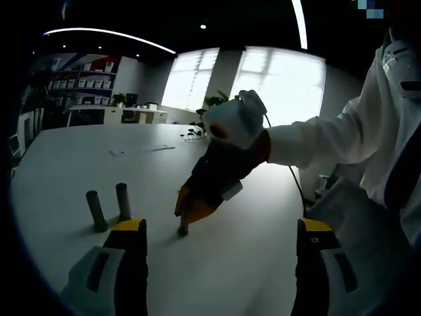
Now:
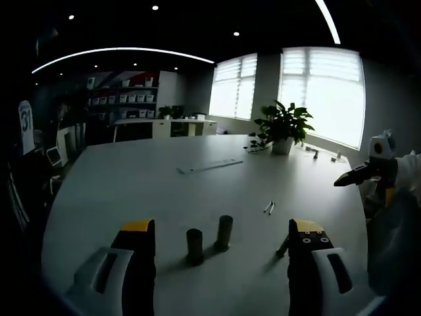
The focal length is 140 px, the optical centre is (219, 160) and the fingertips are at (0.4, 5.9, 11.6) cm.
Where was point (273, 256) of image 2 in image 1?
[175, 232]
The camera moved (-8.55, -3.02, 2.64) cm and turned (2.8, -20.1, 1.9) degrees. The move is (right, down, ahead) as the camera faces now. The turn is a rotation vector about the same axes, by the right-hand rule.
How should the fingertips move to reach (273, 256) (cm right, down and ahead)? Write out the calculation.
Same point in image 1: (175, 232)
Lens distortion: too large to triangulate
Depth ≈ 17.8 cm
Right of the camera ≈ 9.1 cm
Down from the camera ≈ 15.8 cm
From the fingertips = (right, down, depth) − fingertips = (9.1, 15.8, 17.8) − (0.4, 5.9, 11.6) = (8.7, 9.9, 6.2) cm
Between the fingers? no
